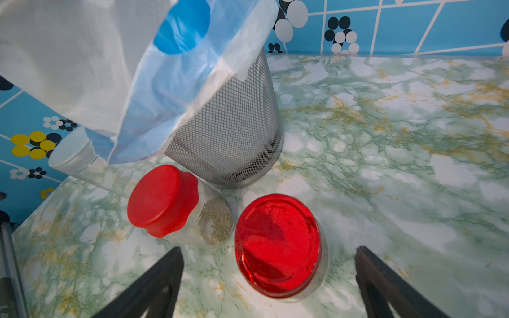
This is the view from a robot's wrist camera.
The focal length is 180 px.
If the red lid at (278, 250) got shoved toward the jar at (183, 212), would it move to the right from the camera's view?

no

Which way does the jar slide in the picture if it's pulled toward the red lid, left or right?

right

If an ultrasonic sensor beside the lens pinged both, which echo would return last: the jar or the red lid?

the jar

